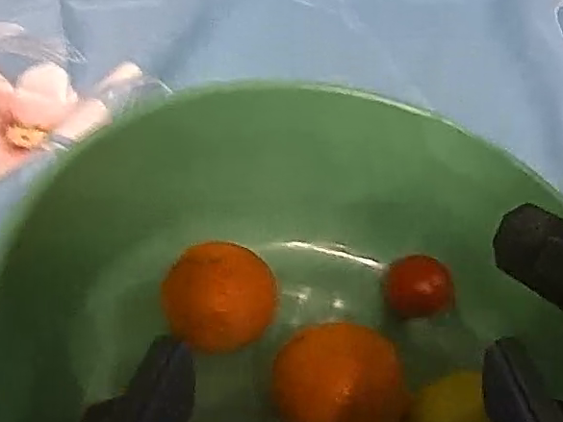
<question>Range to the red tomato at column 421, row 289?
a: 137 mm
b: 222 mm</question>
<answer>b</answer>
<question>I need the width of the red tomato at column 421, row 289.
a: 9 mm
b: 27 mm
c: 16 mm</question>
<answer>b</answer>
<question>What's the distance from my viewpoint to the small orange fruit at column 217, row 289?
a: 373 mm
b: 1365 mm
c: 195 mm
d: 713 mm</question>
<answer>c</answer>
